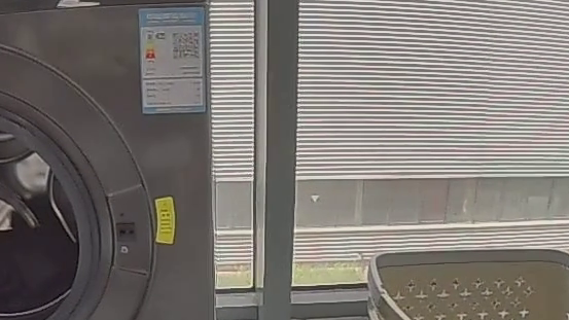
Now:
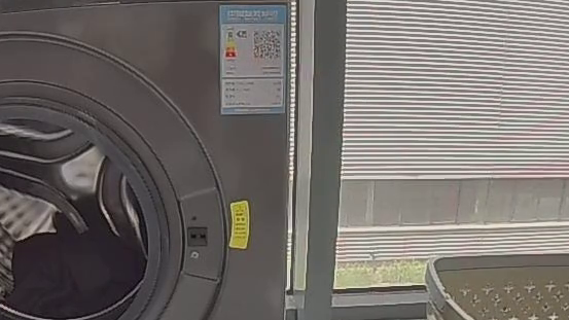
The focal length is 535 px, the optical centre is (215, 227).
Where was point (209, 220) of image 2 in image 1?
[136, 217]
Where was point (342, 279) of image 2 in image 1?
[305, 277]
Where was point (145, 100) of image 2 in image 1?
[71, 101]
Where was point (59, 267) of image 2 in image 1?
[8, 263]
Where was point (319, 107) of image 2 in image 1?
[273, 106]
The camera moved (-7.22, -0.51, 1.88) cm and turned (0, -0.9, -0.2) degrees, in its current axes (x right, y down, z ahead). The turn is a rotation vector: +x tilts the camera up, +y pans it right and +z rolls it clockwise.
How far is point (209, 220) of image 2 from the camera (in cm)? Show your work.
Same point in image 1: (136, 217)
Lens distortion: small
With the camera's turn undone = (136, 217) rotated by (0, 0.9, 0.2) degrees = (145, 217)
Disparity in x = 145 − 209 = -64 px
Pixels from centre = 145 − 215 = -70 px
Depth = (focal length × move right − pixels from centre × move ahead) / disparity = (535 × (-7.22) − (-70) × 1.88) / (-64) = (-3862.7 − (-131.6)) / (-64) = -3731.1 / (-64) = 58.3 cm
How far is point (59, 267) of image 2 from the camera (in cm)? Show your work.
Same point in image 1: (8, 263)
Lens distortion: too large to triangulate
Depth ≈ 65.0 cm
